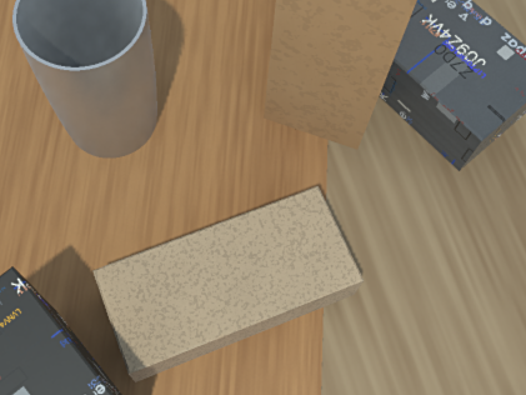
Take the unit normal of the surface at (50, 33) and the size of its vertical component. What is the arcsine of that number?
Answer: 1°
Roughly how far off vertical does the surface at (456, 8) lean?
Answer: 90°
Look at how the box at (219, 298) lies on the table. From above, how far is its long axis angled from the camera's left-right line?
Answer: 23°
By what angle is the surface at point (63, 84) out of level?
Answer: 89°
